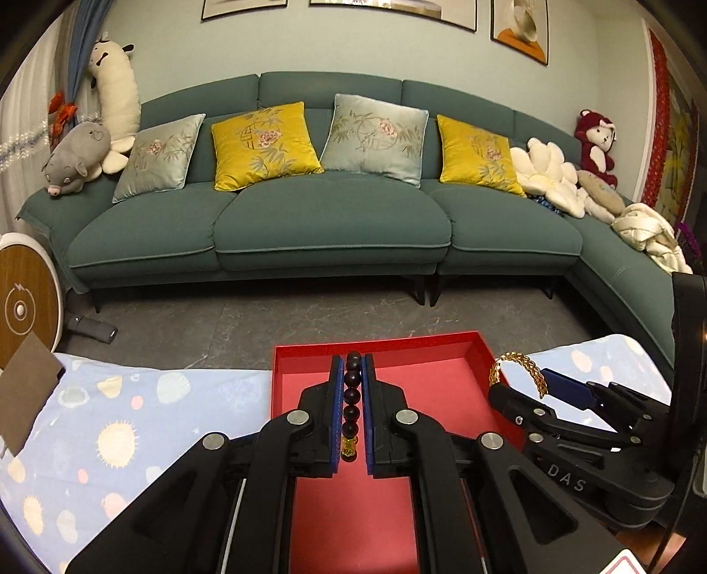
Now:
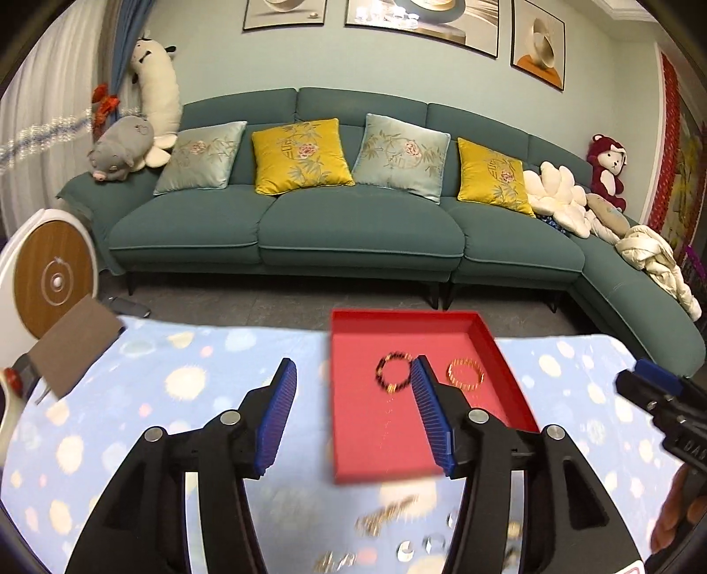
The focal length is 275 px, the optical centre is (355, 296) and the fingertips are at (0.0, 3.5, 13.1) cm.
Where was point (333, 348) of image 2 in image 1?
[278, 395]
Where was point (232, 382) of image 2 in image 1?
[164, 443]
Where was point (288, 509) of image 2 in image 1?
out of view
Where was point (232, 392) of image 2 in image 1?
[165, 458]
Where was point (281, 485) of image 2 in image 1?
out of view
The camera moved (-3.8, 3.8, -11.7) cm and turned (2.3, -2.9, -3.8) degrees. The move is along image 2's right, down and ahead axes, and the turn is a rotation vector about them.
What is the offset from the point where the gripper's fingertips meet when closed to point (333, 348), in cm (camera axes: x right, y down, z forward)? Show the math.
Same point in image 1: (278, 395)
Lens distortion: too large to triangulate
Depth by eye ≈ 39.4 cm
Right of the camera = (x - centre x) × depth / focal length = (333 - 355) × 39.4 / 275 = -3.2 cm
Down from the camera = (y - centre y) × depth / focal length = (348 - 296) × 39.4 / 275 = 7.5 cm
From the fingertips = (right, down, depth) - fingertips = (-3.2, 7.5, 39.4) - (0.0, 3.5, 13.1) = (-3.2, 4.0, 26.3) cm
Between the fingers? no
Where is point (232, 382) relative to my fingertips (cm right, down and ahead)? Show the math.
Same point in image 1: (164, 443)
Lens distortion: too large to triangulate
Depth by eye ≈ 32.6 cm
Right of the camera ≈ -16.3 cm
Down from the camera ≈ 11.3 cm
From the fingertips = (right, down, depth) - fingertips = (-16.3, 11.3, 32.6) - (0.0, 3.5, 13.1) = (-16.3, 7.8, 19.5) cm
Between the fingers? no
